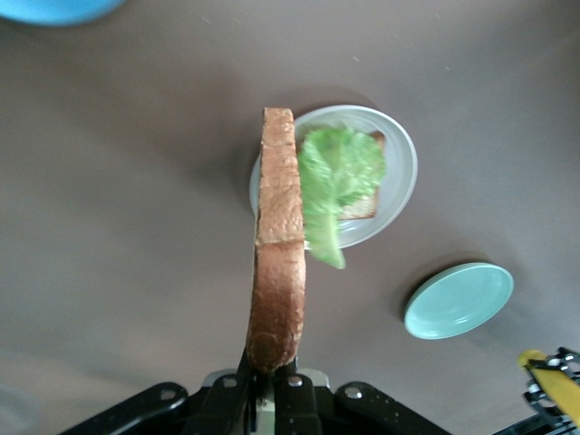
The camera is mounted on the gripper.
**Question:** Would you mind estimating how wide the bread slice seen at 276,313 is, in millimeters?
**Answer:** Looks like 18 mm.

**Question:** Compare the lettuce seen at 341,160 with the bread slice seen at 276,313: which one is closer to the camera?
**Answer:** The bread slice, by the look of it.

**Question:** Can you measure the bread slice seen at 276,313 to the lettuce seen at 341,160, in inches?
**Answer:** My estimate is 11.1 in.

